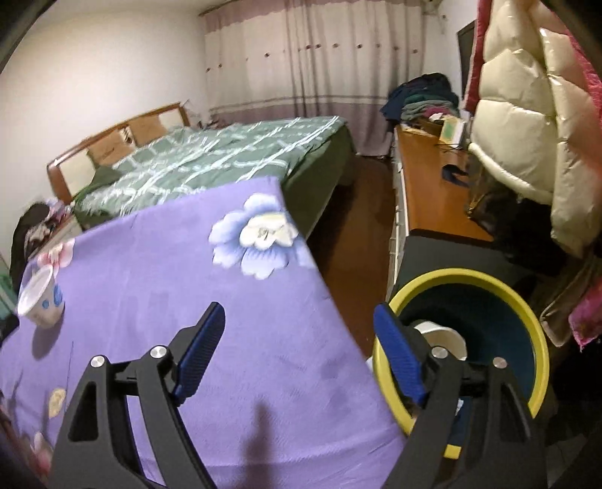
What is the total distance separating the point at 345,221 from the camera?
1652 mm

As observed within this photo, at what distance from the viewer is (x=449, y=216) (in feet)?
1.82

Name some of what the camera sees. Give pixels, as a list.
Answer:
- white cup (445, 340)
- bowl (39, 301)
- yellow-rimmed bin (527, 320)

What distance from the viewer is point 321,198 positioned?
1277 millimetres

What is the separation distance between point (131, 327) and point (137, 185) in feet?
4.01

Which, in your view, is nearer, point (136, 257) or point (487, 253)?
point (136, 257)

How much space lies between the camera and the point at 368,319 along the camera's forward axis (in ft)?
3.35

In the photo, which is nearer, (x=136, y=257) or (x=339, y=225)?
(x=136, y=257)

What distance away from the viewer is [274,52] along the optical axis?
215.7 centimetres

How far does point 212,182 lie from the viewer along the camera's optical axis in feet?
2.80

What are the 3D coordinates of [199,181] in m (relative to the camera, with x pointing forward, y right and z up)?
(0.889, -0.418, 0.273)

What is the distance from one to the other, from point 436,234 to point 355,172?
1975mm

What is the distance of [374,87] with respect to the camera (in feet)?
6.89

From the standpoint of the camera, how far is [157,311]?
187mm

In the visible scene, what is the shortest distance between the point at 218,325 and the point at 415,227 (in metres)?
0.56

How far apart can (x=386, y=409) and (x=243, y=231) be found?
22.6cm

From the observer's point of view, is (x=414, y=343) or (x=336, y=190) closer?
(x=414, y=343)

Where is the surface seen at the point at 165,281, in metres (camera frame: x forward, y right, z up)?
(0.217, -0.143, -0.038)
